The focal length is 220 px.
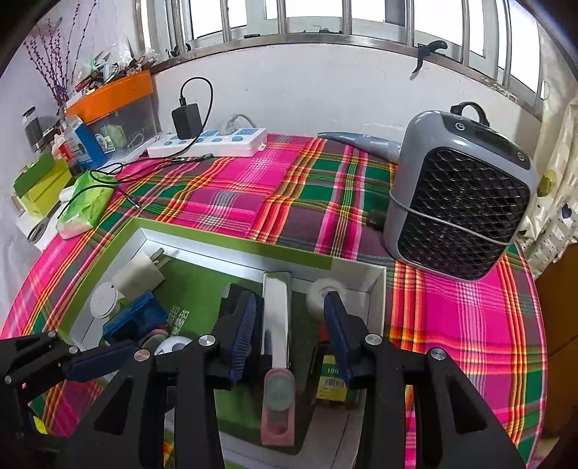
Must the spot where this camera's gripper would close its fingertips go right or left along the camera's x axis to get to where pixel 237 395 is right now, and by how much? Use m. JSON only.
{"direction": "left", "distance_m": 0.033}

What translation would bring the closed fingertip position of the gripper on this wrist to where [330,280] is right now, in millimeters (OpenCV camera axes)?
(29, -10, 25)

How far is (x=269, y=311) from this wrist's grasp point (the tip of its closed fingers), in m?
0.026

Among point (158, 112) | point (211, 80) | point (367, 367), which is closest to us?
point (367, 367)

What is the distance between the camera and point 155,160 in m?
0.378

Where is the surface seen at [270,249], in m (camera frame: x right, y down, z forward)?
(-0.012, 0.005, 0.160)

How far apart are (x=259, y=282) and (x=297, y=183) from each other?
0.153 meters

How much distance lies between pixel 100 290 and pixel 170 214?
13.5 centimetres

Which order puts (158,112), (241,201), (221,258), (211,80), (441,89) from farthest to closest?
(158,112) → (211,80) → (441,89) → (241,201) → (221,258)

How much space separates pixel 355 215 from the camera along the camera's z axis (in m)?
0.230

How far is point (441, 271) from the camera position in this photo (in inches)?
6.02

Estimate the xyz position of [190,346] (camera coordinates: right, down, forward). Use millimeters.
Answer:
(-37, 39, 72)

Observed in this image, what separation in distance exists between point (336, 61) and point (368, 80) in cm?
7.9

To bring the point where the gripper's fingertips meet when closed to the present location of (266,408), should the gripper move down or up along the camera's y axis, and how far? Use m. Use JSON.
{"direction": "down", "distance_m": 0.054}

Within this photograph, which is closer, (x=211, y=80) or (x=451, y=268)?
(x=451, y=268)

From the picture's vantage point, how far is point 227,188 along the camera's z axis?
0.272 metres

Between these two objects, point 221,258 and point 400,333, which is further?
point 221,258

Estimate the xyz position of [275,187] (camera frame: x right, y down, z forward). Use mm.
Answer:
(-15, -69, 272)

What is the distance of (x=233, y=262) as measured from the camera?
18.5 centimetres

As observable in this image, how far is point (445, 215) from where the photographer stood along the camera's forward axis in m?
0.124

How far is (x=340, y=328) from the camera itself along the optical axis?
88 mm

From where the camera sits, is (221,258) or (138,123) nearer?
(221,258)

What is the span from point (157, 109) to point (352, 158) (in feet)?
1.936

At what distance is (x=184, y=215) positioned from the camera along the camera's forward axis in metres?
0.243

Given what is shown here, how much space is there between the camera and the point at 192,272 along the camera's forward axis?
184 millimetres

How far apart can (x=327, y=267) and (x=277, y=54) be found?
1.572 ft

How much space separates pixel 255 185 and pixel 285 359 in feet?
0.708
